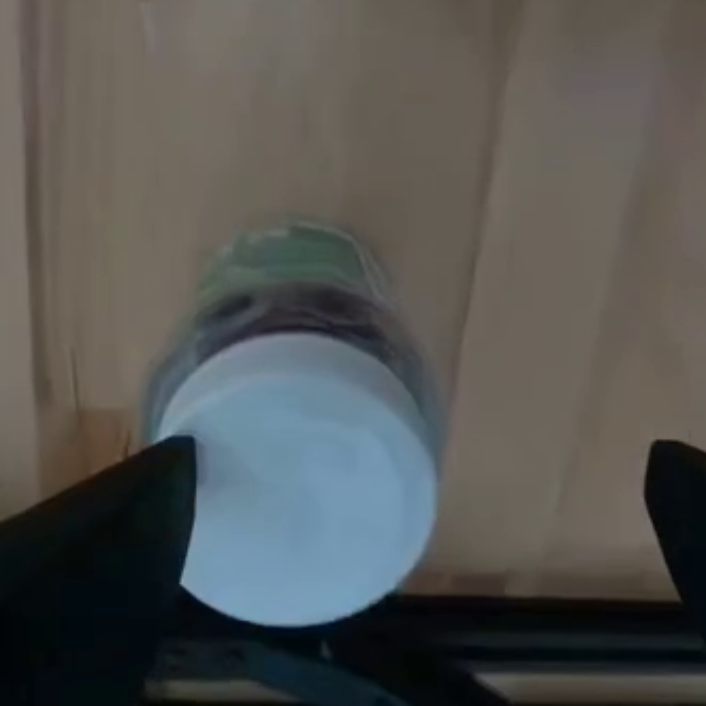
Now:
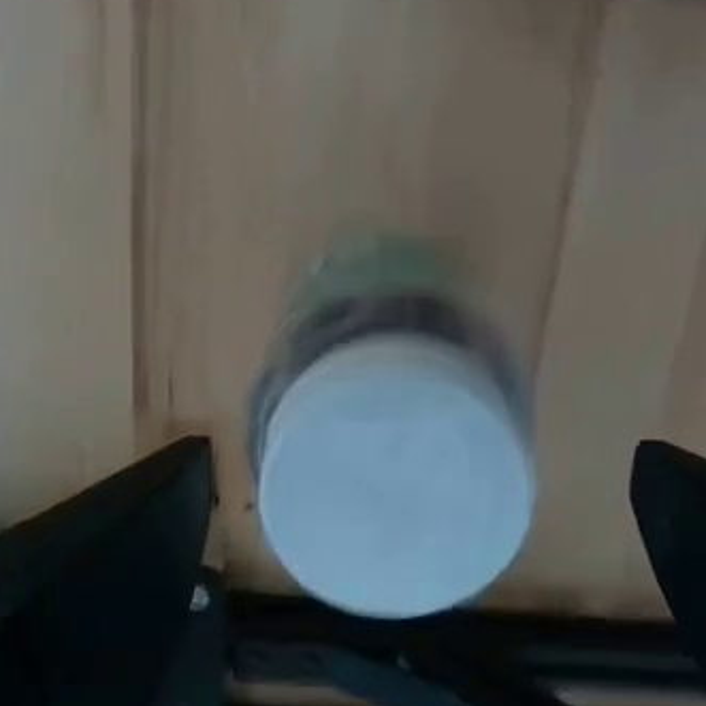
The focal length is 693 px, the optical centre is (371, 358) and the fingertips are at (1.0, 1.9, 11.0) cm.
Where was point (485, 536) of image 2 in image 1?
[384, 545]
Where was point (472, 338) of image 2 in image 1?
[376, 330]
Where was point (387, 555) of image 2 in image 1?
[285, 559]
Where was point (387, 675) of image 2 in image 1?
[310, 667]
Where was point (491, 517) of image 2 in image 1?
[392, 519]
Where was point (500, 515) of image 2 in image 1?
[400, 522]
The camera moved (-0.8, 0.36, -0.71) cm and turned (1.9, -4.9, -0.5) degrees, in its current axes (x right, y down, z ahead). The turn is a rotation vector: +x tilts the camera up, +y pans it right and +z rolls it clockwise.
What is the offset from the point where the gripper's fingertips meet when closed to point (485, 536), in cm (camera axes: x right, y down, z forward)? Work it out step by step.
Same point in image 1: (384, 545)
Lens distortion: small
With the camera's turn undone = (384, 545) rotated by (-1.9, 4.9, 0.5) degrees = (442, 571)
Shift in x = 442 − 485 = -43 px
Pixels from centre = 442 − 371 = 71 px
Depth = (focal length × move right − pixels from centre × move ahead) / shift = (693 × (-0.8) − 71 × (-0.71)) / (-43) = (-554.4 − (-50.41)) / (-43) = -503.99 / (-43) = 11.7 cm
Right of the camera = (x − centre x) × depth / focal length = (485 − 371) × 11.7 / 693 = 1.9 cm
Down from the camera = (y − centre y) × depth / focal length = (536 − 358) × 11.7 / 693 = 3.0 cm
From the fingertips = (right, down, depth) − fingertips = (1.9, 3.0, 11.7) − (1.0, 1.9, 11.0) = (0.9, 1.1, 0.7) cm
Between the fingers? maybe
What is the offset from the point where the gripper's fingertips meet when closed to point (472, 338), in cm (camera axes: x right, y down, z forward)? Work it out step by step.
Same point in image 1: (376, 330)
Lens distortion: small
With the camera's turn undone = (376, 330) rotated by (-1.9, 4.9, 0.5) degrees = (436, 353)
Shift in x = 436 − 472 = -36 px
Pixels from centre = 436 − 371 = 65 px
Depth = (focal length × move right − pixels from centre × move ahead) / shift = (693 × (-0.8) − 65 × (-0.71)) / (-36) = (-554.4 − (-46.15)) / (-36) = -508.25 / (-36) = 14.1 cm
Right of the camera = (x − centre x) × depth / focal length = (472 − 371) × 14.1 / 693 = 2.1 cm
Down from the camera = (y − centre y) × depth / focal length = (338 − 358) × 14.1 / 693 = -0.4 cm
From the fingertips = (right, down, depth) − fingertips = (2.1, -0.4, 14.1) − (1.0, 1.9, 11.0) = (1.1, -2.3, 3.1) cm
Between the fingers? no
